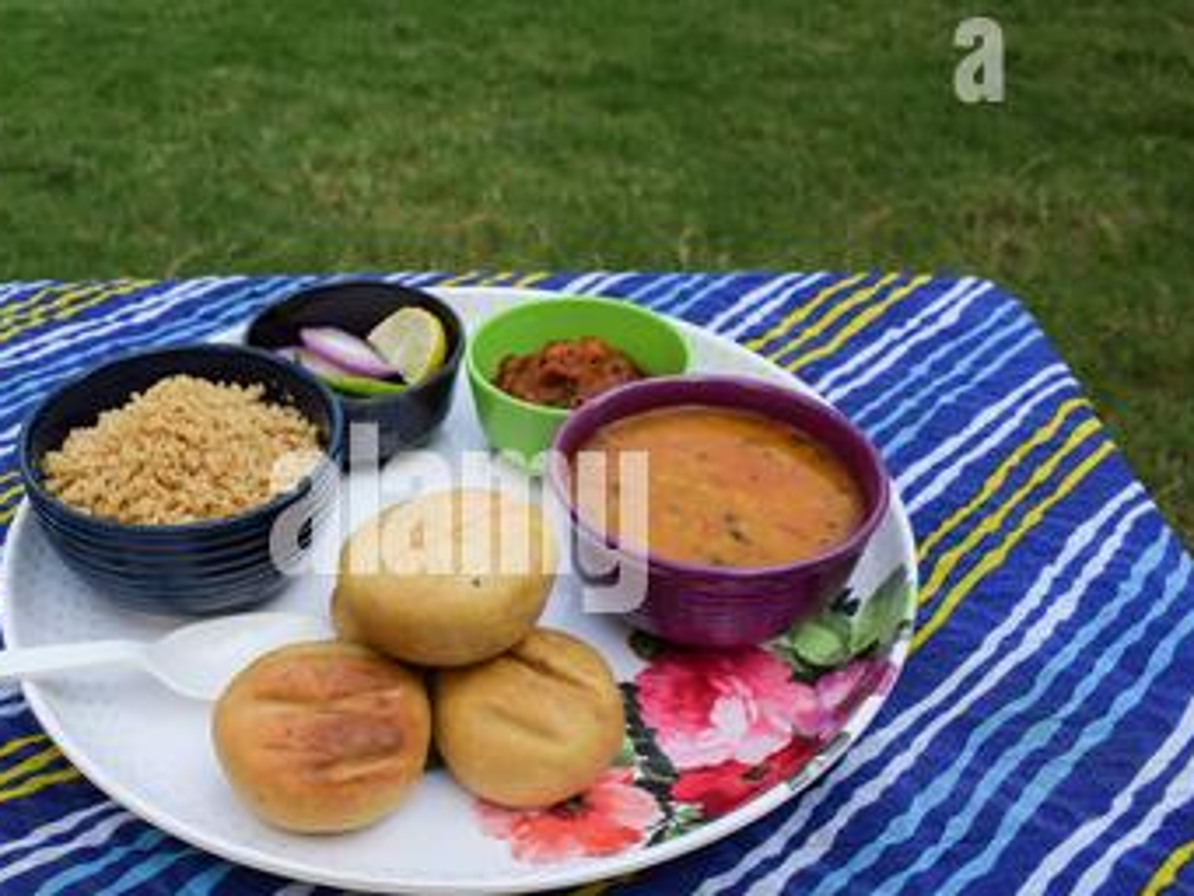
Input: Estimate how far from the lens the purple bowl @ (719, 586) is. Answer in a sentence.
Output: The purple bowl @ (719, 586) sits about 63.2 centimetres away.
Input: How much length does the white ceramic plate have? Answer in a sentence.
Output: It measures roughly 25.4 centimetres.
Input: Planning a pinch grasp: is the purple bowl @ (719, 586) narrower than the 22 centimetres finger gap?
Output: yes
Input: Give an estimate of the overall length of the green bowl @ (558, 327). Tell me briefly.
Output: Roughly 7.5 centimetres.
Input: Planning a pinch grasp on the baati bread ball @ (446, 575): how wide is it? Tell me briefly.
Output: Around 6.7 centimetres, I'd say.
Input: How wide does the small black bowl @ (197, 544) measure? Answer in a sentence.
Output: I'd say 9.8 centimetres.
